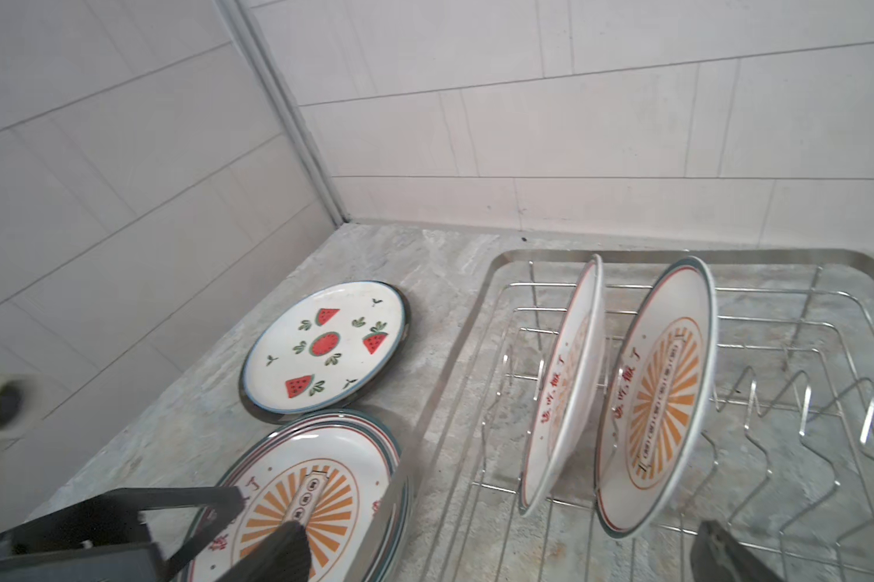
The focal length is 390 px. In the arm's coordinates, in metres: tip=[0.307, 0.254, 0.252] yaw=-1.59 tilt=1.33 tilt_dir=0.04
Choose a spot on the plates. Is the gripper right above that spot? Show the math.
Plates: at (659, 391)
Where the gripper would land: below the image
Offset right in the image ≈ 0.090 m
Offset up in the image ≈ 0.136 m
Image right, in the arm's axes = (cos(yaw), sin(yaw)) = (cos(-1.59), sin(-1.59)) = (-0.019, -1.000)
Image up, in the arm's axes = (-sin(yaw), cos(yaw)) = (1.000, -0.019)
Move = offset right × image right + offset up × image up = 0.090 × (-0.019, -1.000) + 0.136 × (1.000, -0.019) = (0.134, -0.093) m
Goal = tip + move = (0.307, 0.254) + (0.134, -0.093) = (0.441, 0.161) m
Distance to move = √(0.134² + (-0.093)²) = 0.163 m
Lined up (within 0.02 m)? 0.163 ≥ 0.02, so no
